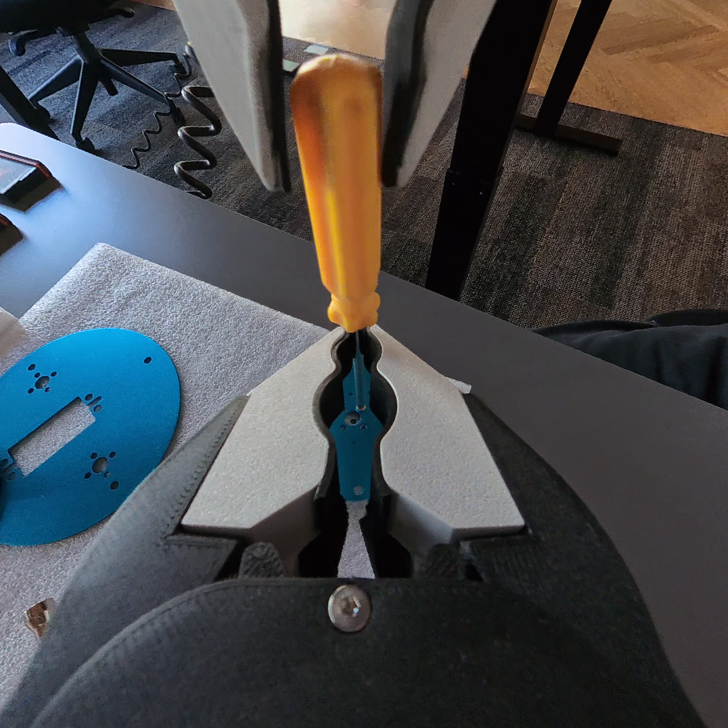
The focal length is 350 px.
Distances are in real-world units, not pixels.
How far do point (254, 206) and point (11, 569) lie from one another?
1.330 meters

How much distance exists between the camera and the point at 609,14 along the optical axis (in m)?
1.786

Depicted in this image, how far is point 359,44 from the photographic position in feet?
5.844

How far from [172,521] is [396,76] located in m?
0.092

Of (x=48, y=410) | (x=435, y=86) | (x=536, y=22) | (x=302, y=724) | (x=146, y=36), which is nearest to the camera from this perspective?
(x=302, y=724)

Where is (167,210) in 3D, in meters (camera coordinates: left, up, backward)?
(0.153, 0.120, -0.276)

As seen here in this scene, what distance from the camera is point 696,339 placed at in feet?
1.157

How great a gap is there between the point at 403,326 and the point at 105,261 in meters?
0.215

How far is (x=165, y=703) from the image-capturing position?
0.042 meters

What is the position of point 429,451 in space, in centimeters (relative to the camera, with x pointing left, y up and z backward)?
(-1.5, -1.9, -7.9)

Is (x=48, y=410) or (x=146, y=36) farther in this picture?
(x=146, y=36)

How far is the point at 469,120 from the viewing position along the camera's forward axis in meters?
0.495

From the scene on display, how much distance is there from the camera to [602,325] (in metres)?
0.411

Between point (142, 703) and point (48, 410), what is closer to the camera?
point (142, 703)

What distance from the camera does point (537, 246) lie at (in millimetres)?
1161

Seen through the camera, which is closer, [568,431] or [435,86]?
[435,86]

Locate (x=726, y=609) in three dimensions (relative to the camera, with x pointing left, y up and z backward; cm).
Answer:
(-15.1, -10.2, -15.0)

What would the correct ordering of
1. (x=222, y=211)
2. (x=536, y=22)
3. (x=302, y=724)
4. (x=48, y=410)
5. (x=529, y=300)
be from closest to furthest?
(x=302, y=724) → (x=48, y=410) → (x=222, y=211) → (x=536, y=22) → (x=529, y=300)

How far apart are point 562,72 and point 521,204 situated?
1.474 ft

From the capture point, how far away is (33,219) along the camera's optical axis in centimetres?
27.9

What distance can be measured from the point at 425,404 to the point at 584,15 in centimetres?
158.3

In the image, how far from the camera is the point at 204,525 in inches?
2.56

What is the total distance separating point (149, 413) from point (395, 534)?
175mm
